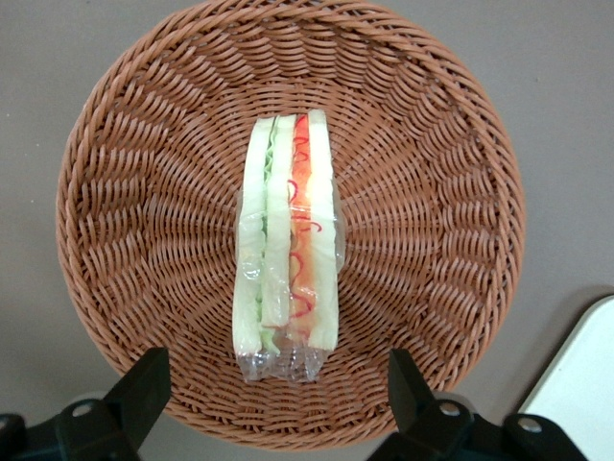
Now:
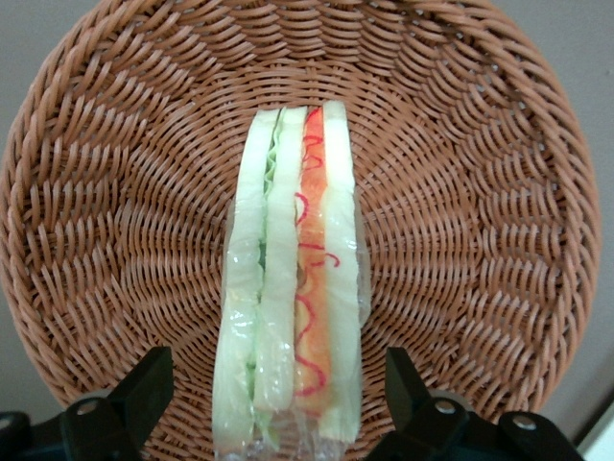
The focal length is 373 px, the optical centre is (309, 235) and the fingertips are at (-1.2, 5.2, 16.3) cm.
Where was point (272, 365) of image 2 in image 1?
[273, 295]
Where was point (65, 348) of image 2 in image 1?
[108, 313]
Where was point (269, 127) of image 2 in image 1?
[266, 131]
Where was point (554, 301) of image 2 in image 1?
[494, 260]
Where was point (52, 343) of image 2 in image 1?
[98, 308]
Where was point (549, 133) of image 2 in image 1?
[479, 130]
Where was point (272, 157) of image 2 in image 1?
[270, 154]
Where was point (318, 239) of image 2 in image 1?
[305, 212]
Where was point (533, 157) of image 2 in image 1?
[472, 147]
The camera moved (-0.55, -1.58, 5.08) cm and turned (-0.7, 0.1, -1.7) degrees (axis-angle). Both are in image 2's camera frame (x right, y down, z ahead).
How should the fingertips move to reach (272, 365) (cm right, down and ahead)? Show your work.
In image 1: (273, 295)
Lens distortion: small
Corrected for the turn = (273, 295) rotated by (0.7, -0.1, 1.7) degrees = (271, 289)
Shift in y = 289 - 365 = -76 px
Pixels from centre = 289 - 235 = 54 px
Depth = (focal length * move down - pixels from centre * move ahead) / shift = (373 * (-1.58) - 54 * 5.08) / (-76) = (-589.34 - 274.32) / (-76) = -863.66 / (-76) = 11.4 cm
Right of the camera = (x - centre x) * depth / focal length = (272 - 309) * 11.4 / 373 = -1.1 cm
Down from the camera = (y - centre y) * depth / focal length = (365 - 235) * 11.4 / 373 = 4.0 cm
Offset = (right, down, depth) - fingertips = (-1.1, 4.0, 11.4) - (-1.2, 5.2, 16.3) = (0.1, -1.2, -4.9) cm
Is that point where the fingertips would close? no
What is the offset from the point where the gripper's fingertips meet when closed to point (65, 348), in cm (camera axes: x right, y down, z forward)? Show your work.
In image 1: (108, 313)
Lens distortion: small
Corrected for the turn = (108, 313) rotated by (0.7, -0.1, 1.7) degrees = (105, 302)
Shift in y = 302 - 348 = -46 px
Pixels from centre = 302 - 235 = 67 px
Depth = (focal length * move down - pixels from centre * move ahead) / shift = (373 * (-1.58) - 67 * 5.08) / (-46) = (-589.34 - 340.36) / (-46) = -929.7 / (-46) = 20.2 cm
Right of the camera = (x - centre x) * depth / focal length = (65 - 309) * 20.2 / 373 = -13.2 cm
Down from the camera = (y - centre y) * depth / focal length = (348 - 235) * 20.2 / 373 = 6.1 cm
Offset = (right, down, depth) - fingertips = (-13.2, 6.1, 20.2) - (-1.2, 5.2, 16.3) = (-12.0, 0.9, 3.9) cm
Is that point where the fingertips would close? no
